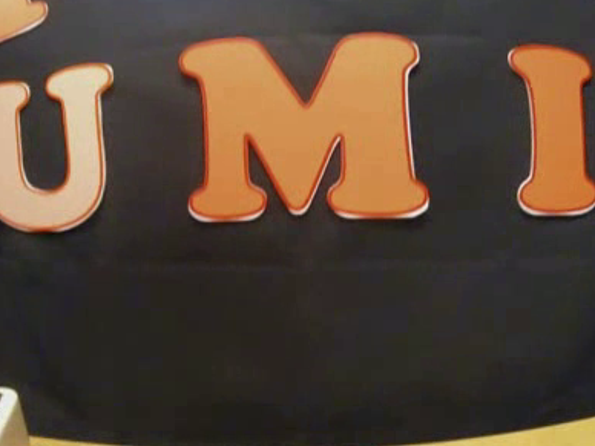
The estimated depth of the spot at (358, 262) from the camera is 74.5 centimeters.
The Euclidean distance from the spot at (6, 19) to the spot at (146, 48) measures 28.8 centimeters.
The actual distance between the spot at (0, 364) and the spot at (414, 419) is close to 77.3 centimeters.
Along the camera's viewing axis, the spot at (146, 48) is 71.9 centimeters out.
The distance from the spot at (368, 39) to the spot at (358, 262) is 38.3 centimeters.
